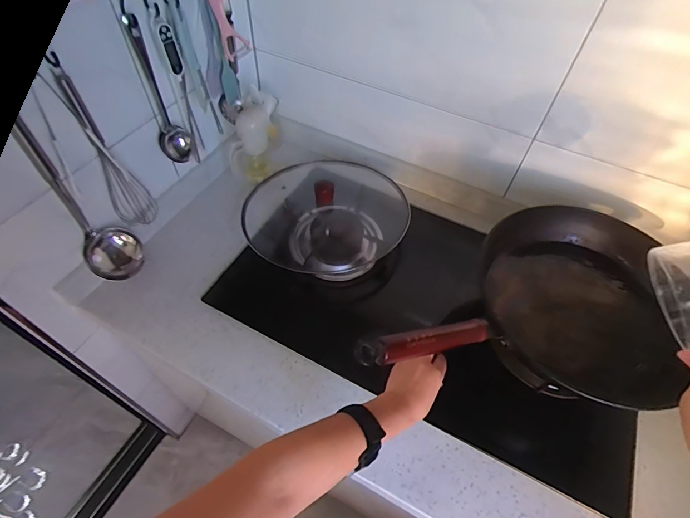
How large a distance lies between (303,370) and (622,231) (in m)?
0.574

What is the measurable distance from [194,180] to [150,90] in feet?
0.588

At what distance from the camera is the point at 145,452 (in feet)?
3.806

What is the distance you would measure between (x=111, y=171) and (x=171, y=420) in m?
0.808

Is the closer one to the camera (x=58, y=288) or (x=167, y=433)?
(x=58, y=288)

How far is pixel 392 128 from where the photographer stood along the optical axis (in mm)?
809

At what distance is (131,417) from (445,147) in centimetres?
114.9

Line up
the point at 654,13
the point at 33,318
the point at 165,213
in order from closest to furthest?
the point at 654,13 → the point at 33,318 → the point at 165,213

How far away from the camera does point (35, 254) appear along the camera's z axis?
0.567m

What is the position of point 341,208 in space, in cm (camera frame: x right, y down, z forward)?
(-0.7, -9.8, 76.5)

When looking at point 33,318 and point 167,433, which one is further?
point 167,433

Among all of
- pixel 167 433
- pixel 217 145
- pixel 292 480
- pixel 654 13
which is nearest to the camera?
pixel 292 480

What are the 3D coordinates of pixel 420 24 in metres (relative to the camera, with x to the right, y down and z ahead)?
(0.123, -0.380, 0.636)

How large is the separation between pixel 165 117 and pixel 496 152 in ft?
1.982

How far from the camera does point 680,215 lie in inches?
26.06

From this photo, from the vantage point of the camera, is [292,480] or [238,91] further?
[238,91]

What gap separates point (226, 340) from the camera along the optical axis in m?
0.646

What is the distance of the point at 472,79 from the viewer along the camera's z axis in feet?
2.180

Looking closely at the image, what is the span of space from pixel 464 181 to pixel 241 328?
0.526 m

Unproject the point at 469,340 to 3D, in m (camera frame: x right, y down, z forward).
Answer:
(0.154, 0.101, 0.484)

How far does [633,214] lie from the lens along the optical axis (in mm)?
702

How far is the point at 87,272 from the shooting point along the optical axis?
2.053ft

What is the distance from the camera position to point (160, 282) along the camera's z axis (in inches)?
26.99
